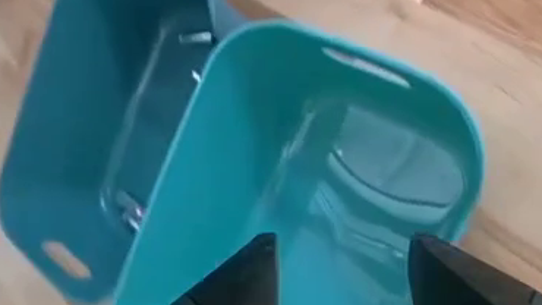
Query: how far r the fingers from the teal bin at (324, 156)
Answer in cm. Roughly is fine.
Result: 18 centimetres.
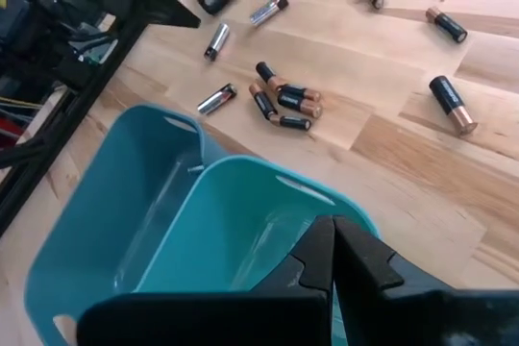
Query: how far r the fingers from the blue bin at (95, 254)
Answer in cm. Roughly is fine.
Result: 31 centimetres.
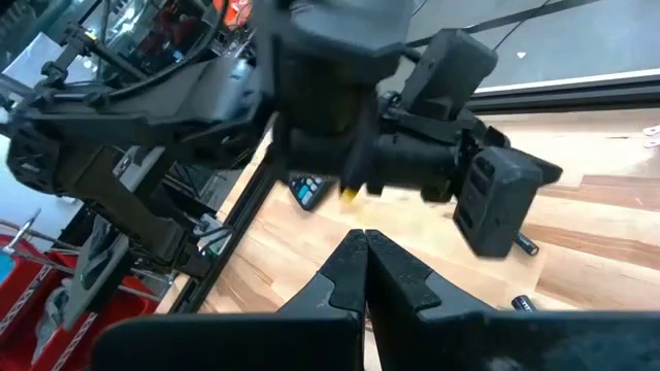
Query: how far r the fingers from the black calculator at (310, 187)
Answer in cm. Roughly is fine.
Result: 45 centimetres.
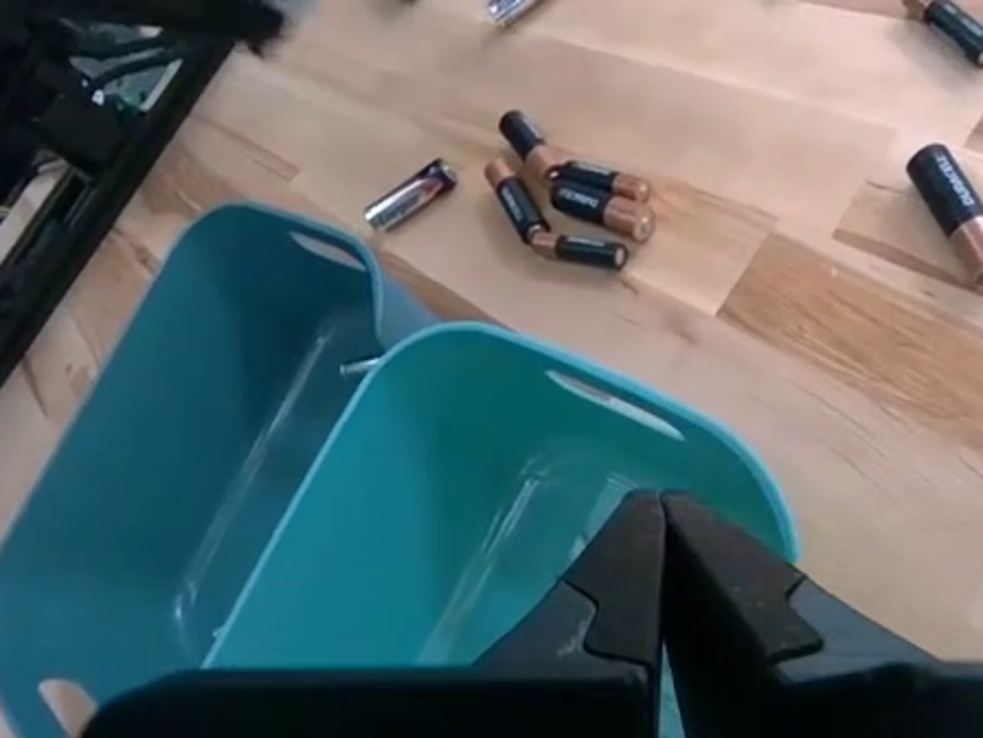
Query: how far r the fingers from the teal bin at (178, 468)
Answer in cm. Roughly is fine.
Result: 29 centimetres.
